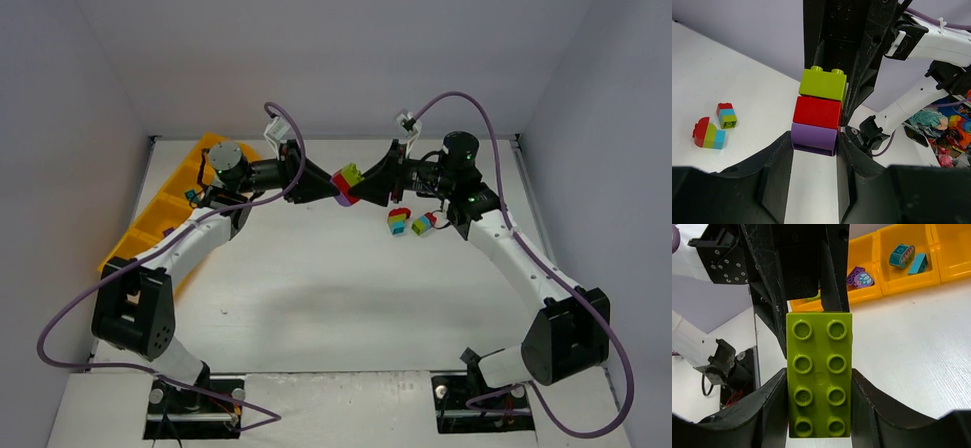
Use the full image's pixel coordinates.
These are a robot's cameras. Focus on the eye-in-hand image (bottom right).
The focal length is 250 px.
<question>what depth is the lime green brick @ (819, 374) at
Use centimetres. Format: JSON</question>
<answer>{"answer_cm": 11.7}</answer>
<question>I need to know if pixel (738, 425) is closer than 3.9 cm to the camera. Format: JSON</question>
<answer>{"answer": false}</answer>
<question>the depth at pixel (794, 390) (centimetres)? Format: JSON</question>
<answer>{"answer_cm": 11.8}</answer>
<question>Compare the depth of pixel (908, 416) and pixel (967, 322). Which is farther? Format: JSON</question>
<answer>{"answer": "pixel (967, 322)"}</answer>
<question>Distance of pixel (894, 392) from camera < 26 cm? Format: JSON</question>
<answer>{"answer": false}</answer>
